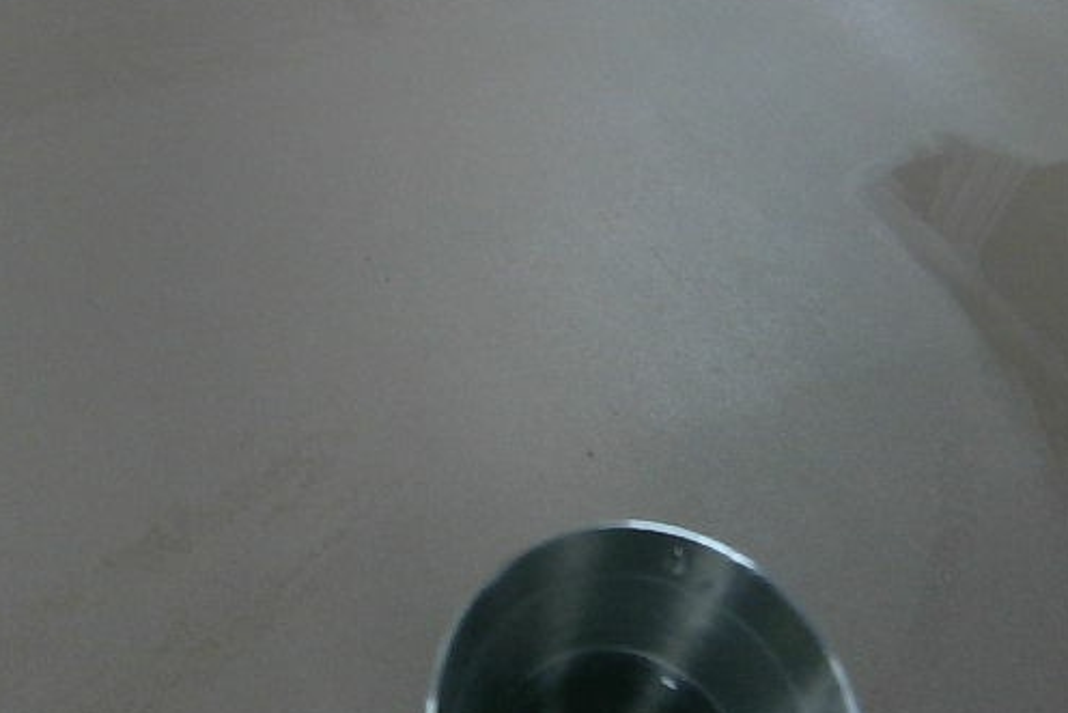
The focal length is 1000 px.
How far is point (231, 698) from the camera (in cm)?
21.6
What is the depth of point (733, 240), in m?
0.324
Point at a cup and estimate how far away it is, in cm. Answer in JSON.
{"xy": [627, 670], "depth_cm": 13.3}
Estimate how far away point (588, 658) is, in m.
0.132
